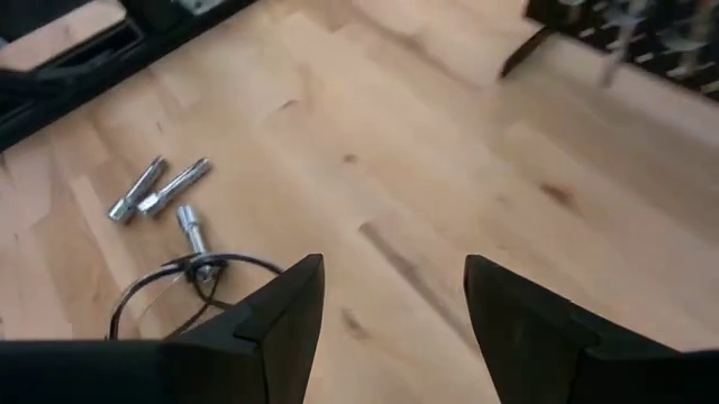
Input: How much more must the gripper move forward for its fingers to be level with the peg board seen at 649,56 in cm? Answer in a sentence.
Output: For the fingertips to be even with the peg board, the arm must advance 21.5 centimeters.
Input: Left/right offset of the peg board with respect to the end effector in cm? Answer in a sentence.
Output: The lateral move that lines the hand up with the peg board is 22.0 centimeters to the right.
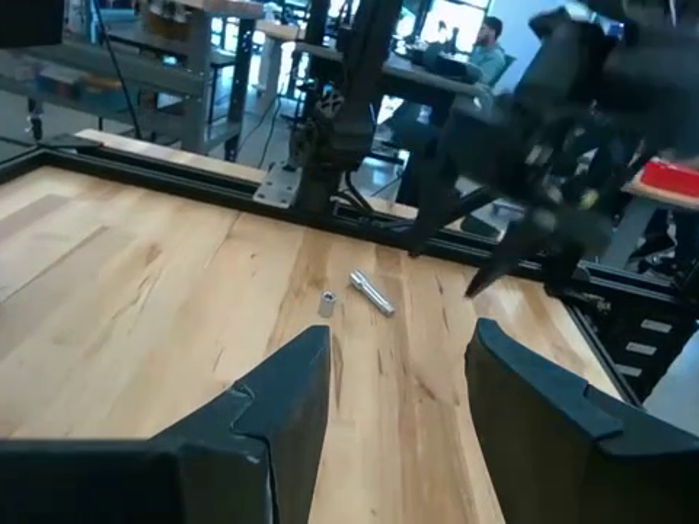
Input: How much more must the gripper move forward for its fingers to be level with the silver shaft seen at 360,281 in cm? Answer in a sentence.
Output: For the fingertips to be even with the silver shaft seen at 360,281, the arm must advance 40.8 centimeters.
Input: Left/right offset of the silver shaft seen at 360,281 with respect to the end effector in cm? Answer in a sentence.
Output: The lateral move that lines the hand up with the silver shaft seen at 360,281 is 1.0 centimeters to the left.
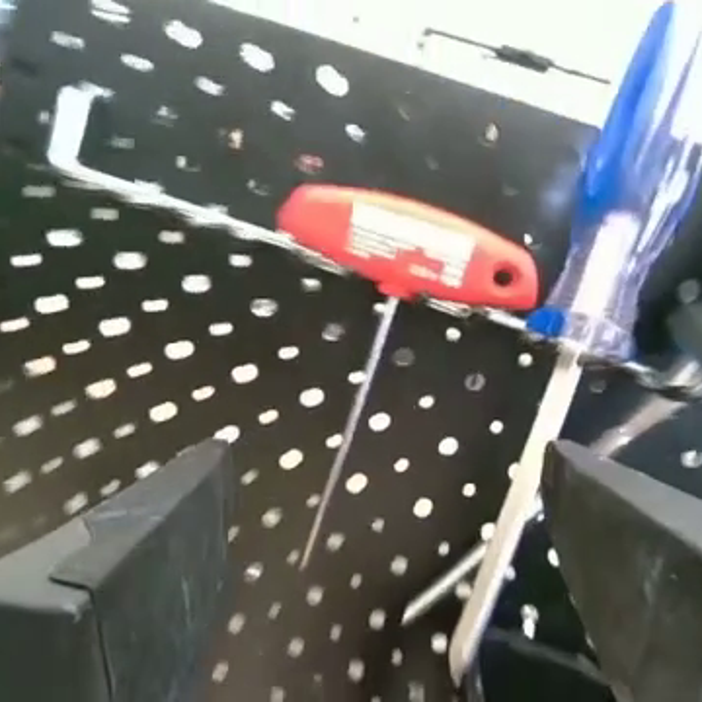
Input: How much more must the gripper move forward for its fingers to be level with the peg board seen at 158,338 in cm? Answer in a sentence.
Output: For the fingertips to be even with the peg board seen at 158,338, the arm must advance 11.8 centimeters.
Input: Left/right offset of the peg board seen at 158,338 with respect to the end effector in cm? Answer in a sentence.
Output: The lateral move that lines the hand up with the peg board seen at 158,338 is 7.0 centimeters to the left.
